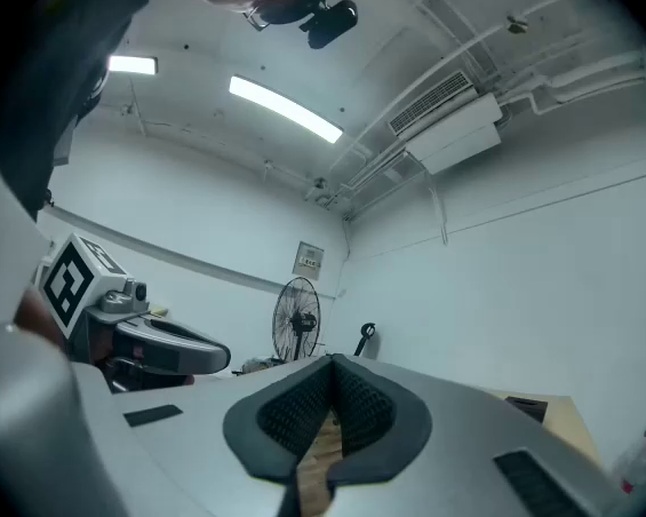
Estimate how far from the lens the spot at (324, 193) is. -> Roughly 281.2 centimetres.
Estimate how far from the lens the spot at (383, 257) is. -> Roughly 223.9 centimetres.
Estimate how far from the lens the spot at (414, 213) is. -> Roughly 198.0 centimetres.
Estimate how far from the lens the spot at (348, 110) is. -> Roughly 169.0 centimetres.
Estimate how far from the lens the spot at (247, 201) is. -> Roughly 239.3 centimetres.
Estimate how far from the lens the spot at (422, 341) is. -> Roughly 137.5 centimetres.
